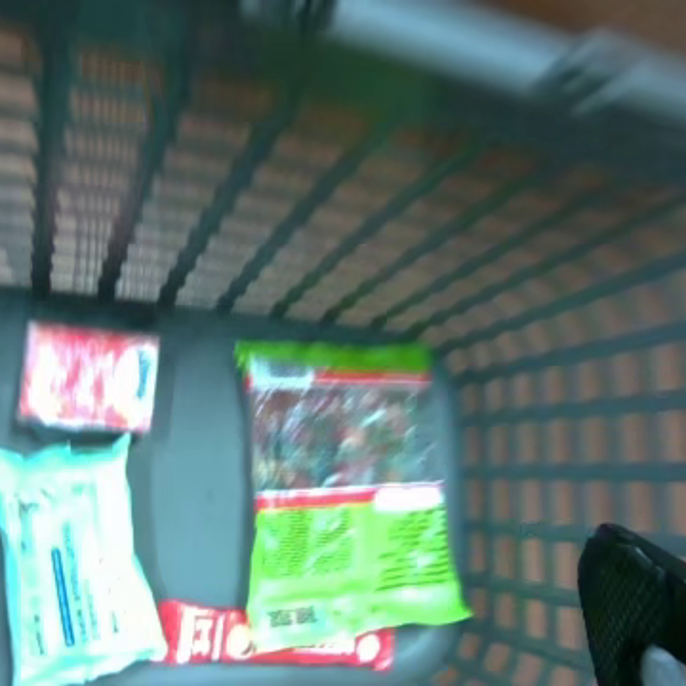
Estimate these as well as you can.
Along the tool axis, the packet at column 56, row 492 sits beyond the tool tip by 20.4 centimeters.
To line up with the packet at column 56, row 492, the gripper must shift left.
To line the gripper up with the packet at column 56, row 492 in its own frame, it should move 11.8 centimeters left and 15.6 centimeters down.
